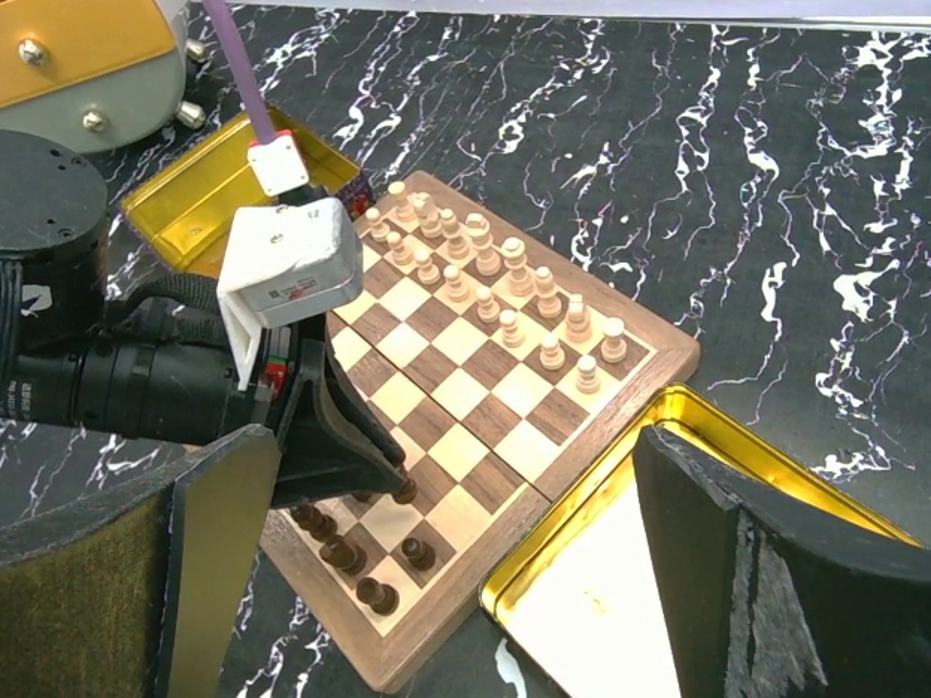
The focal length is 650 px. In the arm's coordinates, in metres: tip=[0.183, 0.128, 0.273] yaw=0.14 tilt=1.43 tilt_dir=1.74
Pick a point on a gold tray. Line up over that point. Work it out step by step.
Gold tray: pixel (569, 595)
Going straight down, the gripper lands at: (569, 631)
Error right in the image ≈ 0.002 m
Error up in the image ≈ 0.019 m
Image right, in the arm's axes = (cos(yaw), sin(yaw)) = (cos(0.14), sin(0.14)) = (0.990, 0.140)
Image up, in the arm's axes = (-sin(yaw), cos(yaw)) = (-0.140, 0.990)
Move = error right · image right + error up · image up = 0.002 · (0.990, 0.140) + 0.019 · (-0.140, 0.990) = (-0.001, 0.019) m
Target = tip + move = (0.183, 0.128) + (-0.001, 0.019) = (0.182, 0.147) m
Length of the move = √((-0.001)² + 0.019²) = 0.019 m
Lined up to begin with (within 0.02 m)? 0.019 < 0.02, so yes
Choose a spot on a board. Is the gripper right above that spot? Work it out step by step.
Board: pixel (503, 431)
Going straight down, the gripper lands at: (569, 631)
Error right in the image ≈ -0.030 m
Error up in the image ≈ 0.117 m
Image right, in the arm's axes = (cos(yaw), sin(yaw)) = (cos(0.14), sin(0.14)) = (0.990, 0.140)
Image up, in the arm's axes = (-sin(yaw), cos(yaw)) = (-0.140, 0.990)
Move = error right · image right + error up · image up = -0.030 · (0.990, 0.140) + 0.117 · (-0.140, 0.990) = (-0.046, 0.112) m
Target = tip + move = (0.183, 0.128) + (-0.046, 0.112) = (0.137, 0.240) m
Length of the move = √((-0.046)² + 0.112²) = 0.121 m
Lined up (within 0.02 m)? 0.121 ≥ 0.02, so no
